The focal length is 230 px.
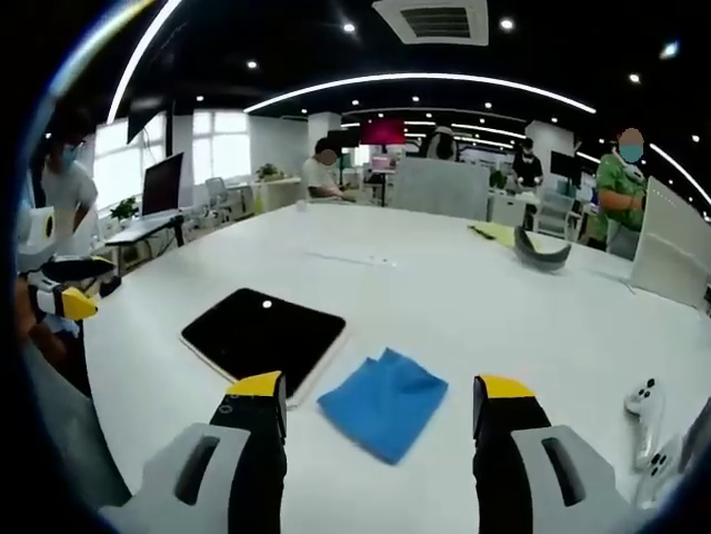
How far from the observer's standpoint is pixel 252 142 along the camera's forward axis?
465.0cm

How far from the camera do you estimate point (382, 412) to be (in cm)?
19.7

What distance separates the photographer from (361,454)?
159 mm

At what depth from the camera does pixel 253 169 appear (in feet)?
16.109

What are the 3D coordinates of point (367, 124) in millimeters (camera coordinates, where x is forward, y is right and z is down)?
(2778, -9, -2071)

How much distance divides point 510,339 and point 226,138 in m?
5.950

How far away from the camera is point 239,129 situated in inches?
165.10

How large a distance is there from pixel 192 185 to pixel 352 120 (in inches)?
194.43

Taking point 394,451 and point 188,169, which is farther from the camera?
point 188,169

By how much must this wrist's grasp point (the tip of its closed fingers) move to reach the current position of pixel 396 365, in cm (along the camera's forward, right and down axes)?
(11.3, 2.0, 4.6)

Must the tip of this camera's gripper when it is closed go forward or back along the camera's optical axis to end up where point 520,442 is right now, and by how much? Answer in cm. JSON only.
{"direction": "back", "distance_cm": 8.2}

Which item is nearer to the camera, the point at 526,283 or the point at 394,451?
the point at 394,451

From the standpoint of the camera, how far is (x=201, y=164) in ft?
11.817

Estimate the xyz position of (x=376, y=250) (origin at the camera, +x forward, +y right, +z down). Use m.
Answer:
(0.590, 0.021, -0.055)

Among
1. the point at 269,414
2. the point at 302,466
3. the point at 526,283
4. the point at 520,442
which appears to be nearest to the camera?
the point at 520,442

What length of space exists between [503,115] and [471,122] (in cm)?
99.3

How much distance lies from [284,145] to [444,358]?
22.737ft

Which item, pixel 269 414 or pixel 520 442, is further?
pixel 269 414

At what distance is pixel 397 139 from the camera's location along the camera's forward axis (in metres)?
2.705

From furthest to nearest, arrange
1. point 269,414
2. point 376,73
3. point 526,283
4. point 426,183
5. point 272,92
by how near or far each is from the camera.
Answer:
point 272,92 > point 376,73 > point 426,183 > point 526,283 > point 269,414

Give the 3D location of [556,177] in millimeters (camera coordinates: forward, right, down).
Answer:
(2810, 3270, -1655)

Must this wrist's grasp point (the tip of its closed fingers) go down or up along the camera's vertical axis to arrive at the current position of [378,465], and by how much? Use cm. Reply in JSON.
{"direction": "down", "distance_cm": 10.9}

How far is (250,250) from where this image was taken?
0.598 metres

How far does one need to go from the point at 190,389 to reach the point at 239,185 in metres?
4.654

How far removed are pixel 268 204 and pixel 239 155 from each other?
2315 millimetres

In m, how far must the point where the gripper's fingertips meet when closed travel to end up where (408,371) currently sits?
0.121

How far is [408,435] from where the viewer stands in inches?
6.86
